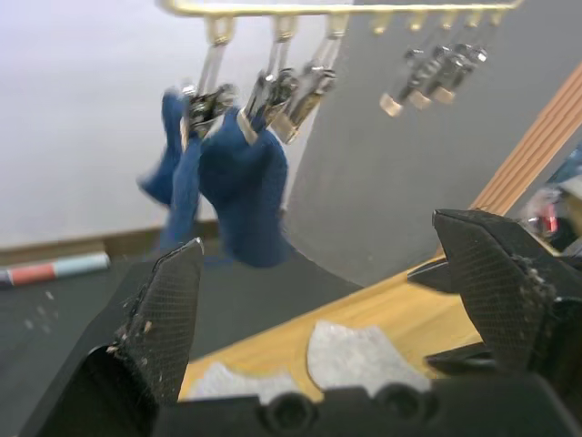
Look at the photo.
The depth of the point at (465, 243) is 9.0 centimeters.
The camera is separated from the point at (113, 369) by 6.1 centimeters.
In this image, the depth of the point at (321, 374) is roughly 30.6 centimeters.
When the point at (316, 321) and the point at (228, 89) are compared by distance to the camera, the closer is the point at (228, 89).
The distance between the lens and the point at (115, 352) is 6.1 centimeters.
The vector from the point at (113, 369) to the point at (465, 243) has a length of 8.2 centimeters.
